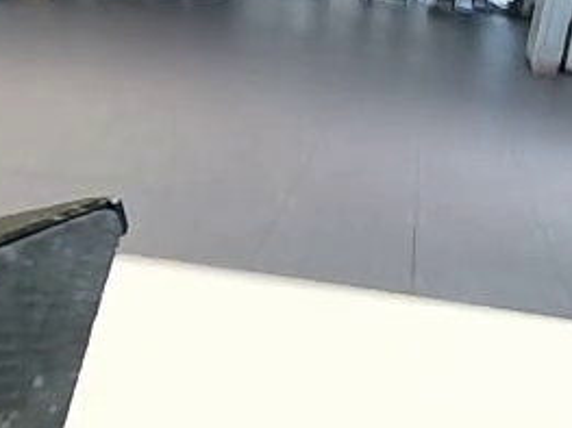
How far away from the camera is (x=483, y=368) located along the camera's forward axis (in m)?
0.410

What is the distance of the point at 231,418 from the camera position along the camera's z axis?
1.192 feet

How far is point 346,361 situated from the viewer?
1.341 ft

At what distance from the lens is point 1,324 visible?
0.075 meters

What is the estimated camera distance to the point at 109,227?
0.097 meters

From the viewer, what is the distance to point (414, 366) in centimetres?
40.9

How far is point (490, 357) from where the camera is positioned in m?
0.419
